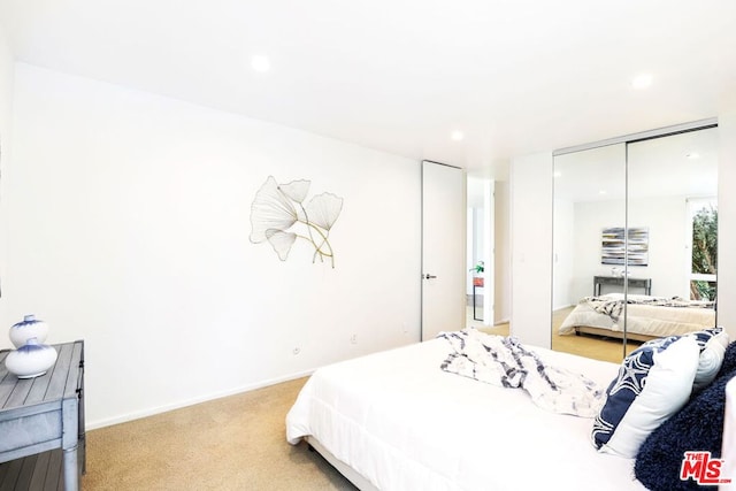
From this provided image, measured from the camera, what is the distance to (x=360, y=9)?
1818 mm

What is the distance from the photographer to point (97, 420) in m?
2.55

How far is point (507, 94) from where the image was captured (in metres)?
2.76

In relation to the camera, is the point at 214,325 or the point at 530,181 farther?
the point at 530,181

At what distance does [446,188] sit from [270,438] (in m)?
3.74

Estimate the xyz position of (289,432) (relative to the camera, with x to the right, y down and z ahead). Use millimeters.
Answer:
(-479, 1140, 2211)

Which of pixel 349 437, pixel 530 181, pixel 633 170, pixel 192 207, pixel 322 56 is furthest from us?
pixel 530 181

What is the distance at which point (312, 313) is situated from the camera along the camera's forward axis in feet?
12.1

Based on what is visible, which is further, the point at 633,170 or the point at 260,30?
the point at 633,170

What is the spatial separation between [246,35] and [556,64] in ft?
6.24

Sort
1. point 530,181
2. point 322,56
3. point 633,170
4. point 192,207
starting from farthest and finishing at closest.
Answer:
1. point 530,181
2. point 633,170
3. point 192,207
4. point 322,56

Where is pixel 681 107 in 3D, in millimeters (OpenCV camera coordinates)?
(2550, -1123, 2959)

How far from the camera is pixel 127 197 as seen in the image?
105 inches

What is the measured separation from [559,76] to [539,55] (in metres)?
0.36

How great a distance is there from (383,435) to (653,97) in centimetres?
311

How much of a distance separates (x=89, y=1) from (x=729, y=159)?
4.56m

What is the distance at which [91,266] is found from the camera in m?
2.54

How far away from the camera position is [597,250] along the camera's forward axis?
12.7 feet

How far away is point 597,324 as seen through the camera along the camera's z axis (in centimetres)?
390

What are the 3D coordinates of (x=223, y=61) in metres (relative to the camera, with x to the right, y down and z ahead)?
(-0.92, -1.17, 2.32)

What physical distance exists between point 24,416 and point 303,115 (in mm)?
2690

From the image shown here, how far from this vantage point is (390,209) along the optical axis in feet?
14.4

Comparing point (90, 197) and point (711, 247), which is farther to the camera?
point (711, 247)
